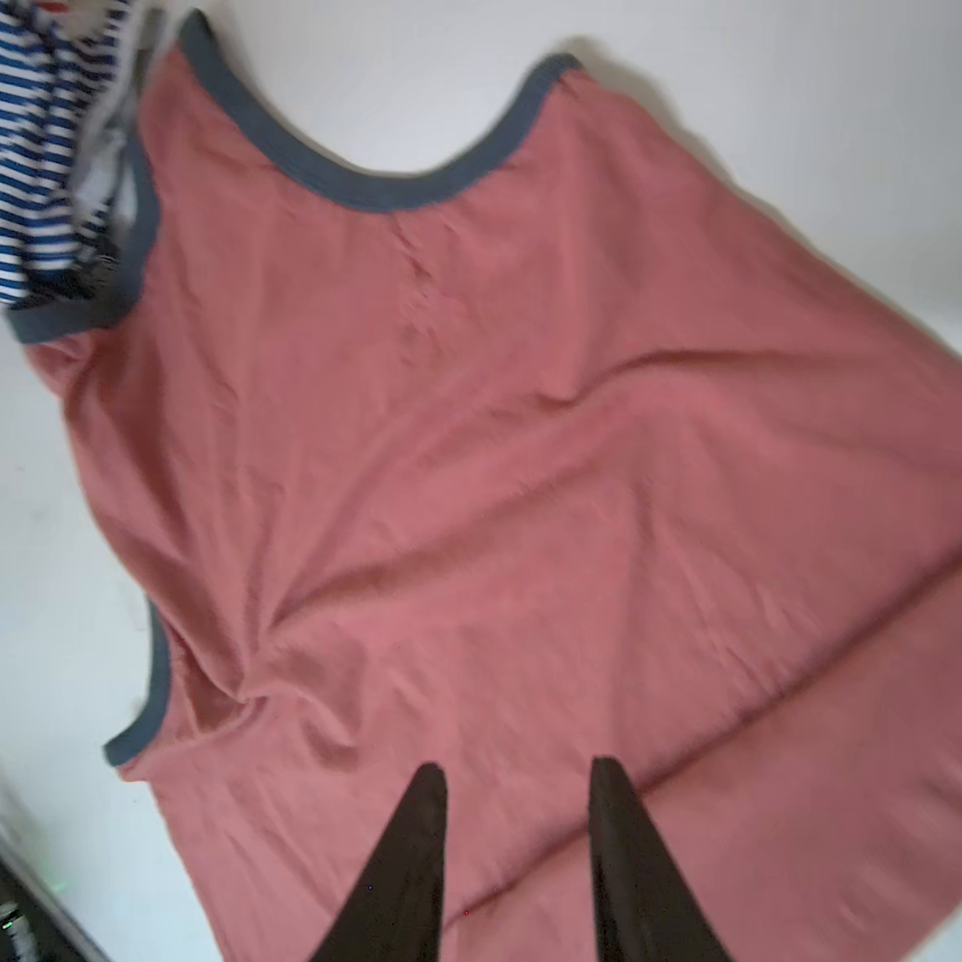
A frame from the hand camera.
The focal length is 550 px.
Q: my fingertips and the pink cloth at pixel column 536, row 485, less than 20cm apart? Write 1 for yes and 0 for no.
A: 1
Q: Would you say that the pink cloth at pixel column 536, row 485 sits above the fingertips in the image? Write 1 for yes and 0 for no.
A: 1
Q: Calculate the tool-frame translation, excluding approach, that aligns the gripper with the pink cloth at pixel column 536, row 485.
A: 1.3cm right and 2.1cm down
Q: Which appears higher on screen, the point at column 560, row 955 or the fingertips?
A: the fingertips
